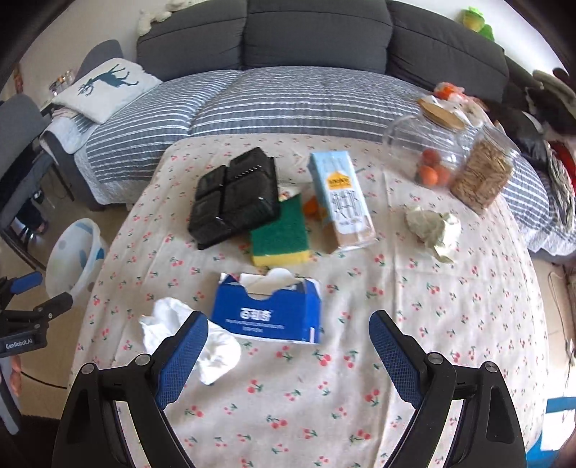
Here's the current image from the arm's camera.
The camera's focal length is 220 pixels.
Which is nearest the camera out of the torn blue tissue box @ (266, 313) and the pale blue carton @ (340, 198)?
Answer:
the torn blue tissue box
Compare the depth of the green-and-yellow sponge @ (280, 234) and the spot at pixel (349, 342); which is closer to the camera?
Answer:
the spot at pixel (349, 342)
Which is at a greater distance from the camera, the black tray @ (234, 196) or the crumpled white tissue @ (221, 355)?
Answer:
the black tray
Who's closer to the camera, the counter @ (431, 324) or the spot at pixel (303, 421)?
Answer:
the spot at pixel (303, 421)
Give the depth of the spot at pixel (273, 115) relative to the camera.
Answer:
approximately 39.3 centimetres
Where along the depth axis is the spot at pixel (418, 208), counting from the camera?
Answer:
approximately 26.9 centimetres
